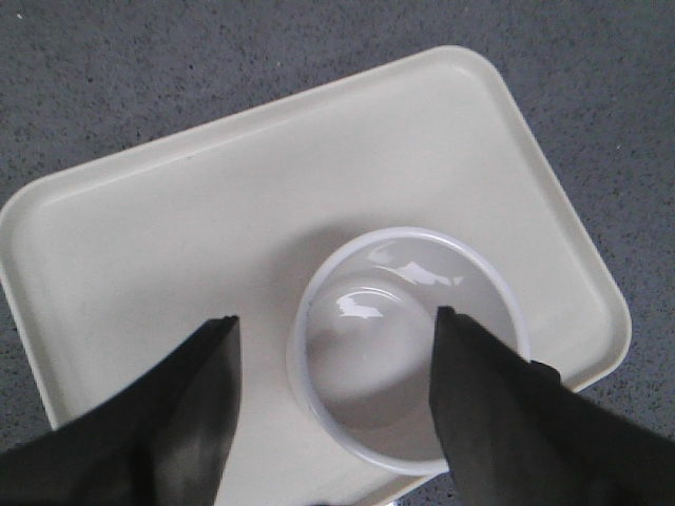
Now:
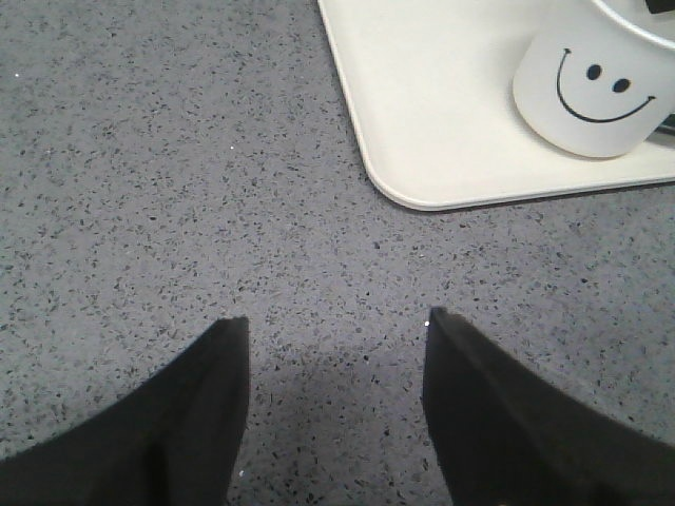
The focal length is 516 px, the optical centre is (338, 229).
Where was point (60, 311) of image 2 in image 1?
out of view
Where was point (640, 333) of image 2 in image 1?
out of view
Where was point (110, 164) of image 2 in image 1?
out of view
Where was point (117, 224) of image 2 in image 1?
out of view
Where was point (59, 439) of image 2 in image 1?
on the gripper
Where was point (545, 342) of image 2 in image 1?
out of view
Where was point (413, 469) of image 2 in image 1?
out of view
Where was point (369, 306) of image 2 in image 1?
out of view
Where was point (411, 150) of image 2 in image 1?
out of view
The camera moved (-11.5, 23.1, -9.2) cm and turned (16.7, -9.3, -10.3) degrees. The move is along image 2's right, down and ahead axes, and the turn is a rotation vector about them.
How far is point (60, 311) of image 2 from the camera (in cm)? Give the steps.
Match in image 1: out of view, so can't triangulate
Depth by eye ≈ 23.4 cm
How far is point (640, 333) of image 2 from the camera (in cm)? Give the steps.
Match in image 1: out of view, so can't triangulate
Depth by eye ≈ 25.9 cm
